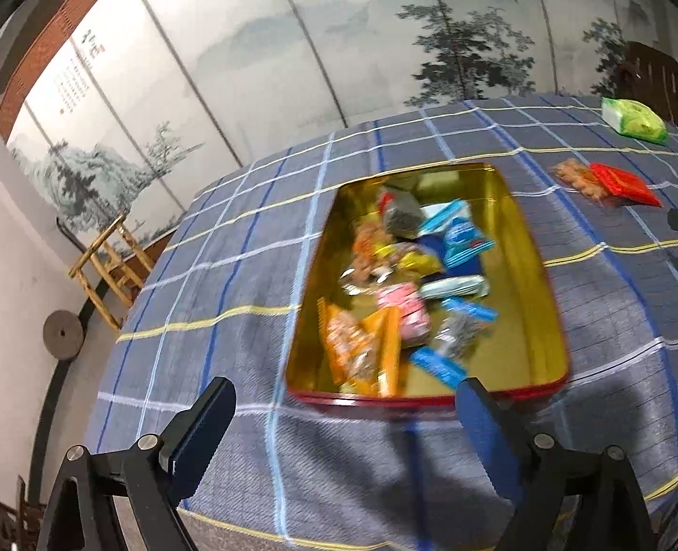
Depth comparison between pixel <585, 400> and pixel <363, 115>: which is farther? -> pixel <363, 115>
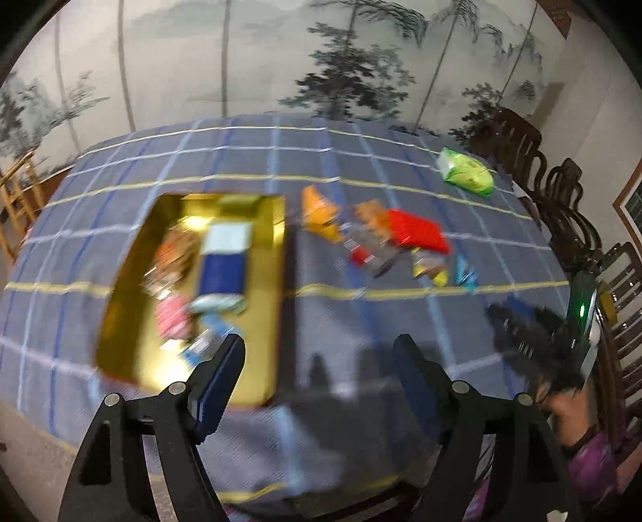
Depth comparison between pixel <173, 170> and pixel <262, 299>: which is farther? -> pixel <173, 170>
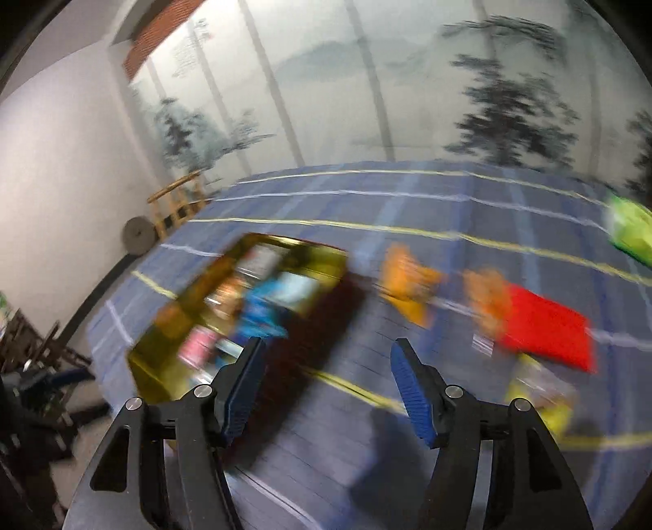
Depth comparison between pixel <403, 206> and pixel <250, 397>: which is farther? -> pixel <403, 206>
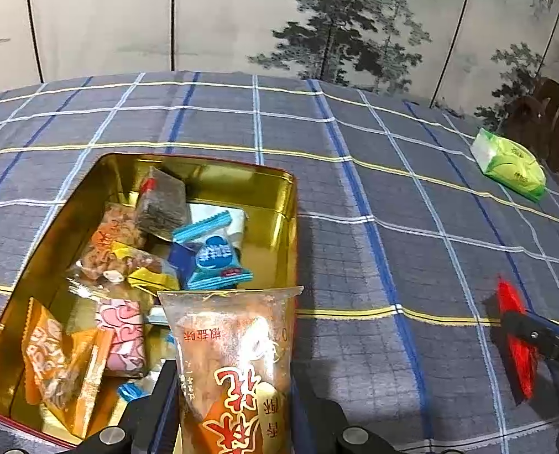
Depth comparison between pixel <121, 12> and pixel <283, 419>: which is farther? -> pixel <121, 12>
